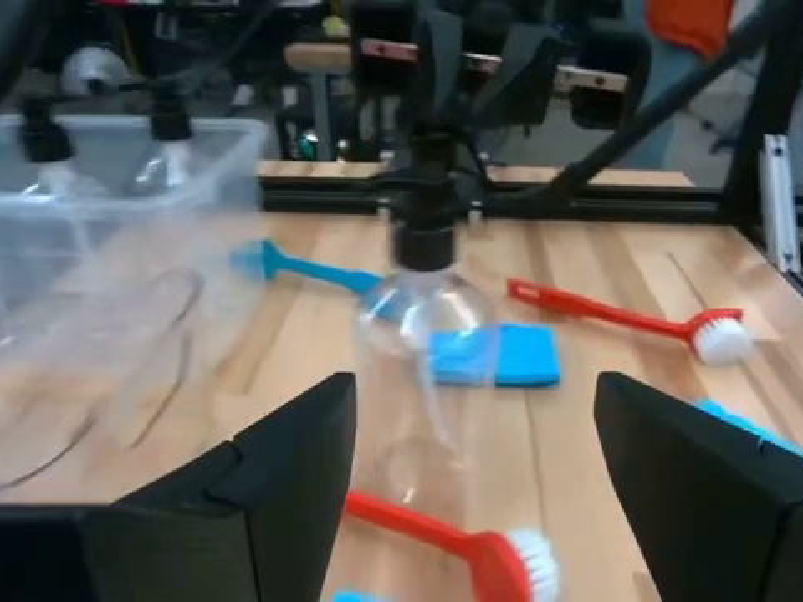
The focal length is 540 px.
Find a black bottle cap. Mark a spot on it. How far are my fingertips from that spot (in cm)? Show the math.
Where the fingertips would meet: pixel (480, 400), depth ≈ 11.0 cm
Black bottle cap: pixel (46, 142), depth ≈ 32.1 cm
Forward = object depth − fingertip depth = 32.1 − 11.0 = 21.1 cm
Right of the fingertips ≈ -24.1 cm
Down from the fingertips ≈ -11.7 cm
Total distance = √(forward² + right² + down²) = √(21.1² + (-24.1)² + (-11.7)²) = 34.1 cm
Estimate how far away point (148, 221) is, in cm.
30.5
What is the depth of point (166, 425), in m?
0.349
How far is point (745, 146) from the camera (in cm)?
58.5
